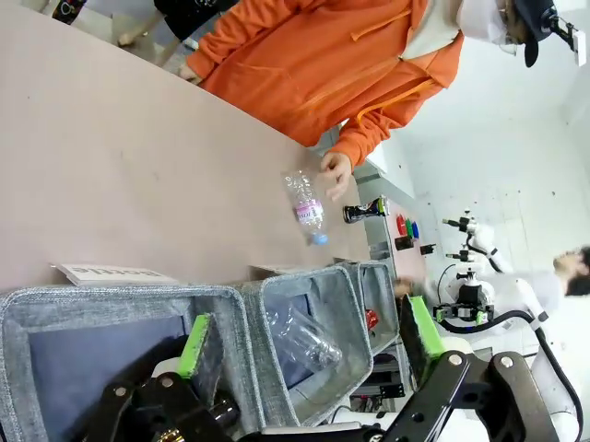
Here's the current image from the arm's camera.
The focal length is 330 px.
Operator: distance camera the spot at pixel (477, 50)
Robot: 233.2 cm
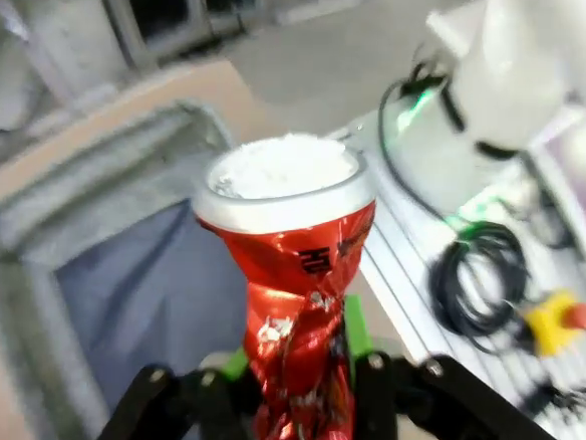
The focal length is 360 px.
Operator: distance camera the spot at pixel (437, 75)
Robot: 46.0 cm
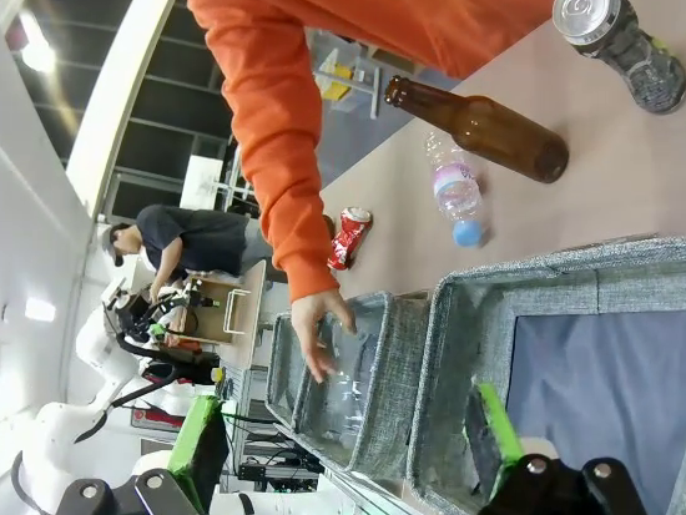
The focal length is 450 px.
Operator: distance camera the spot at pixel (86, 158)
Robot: 523.2 cm
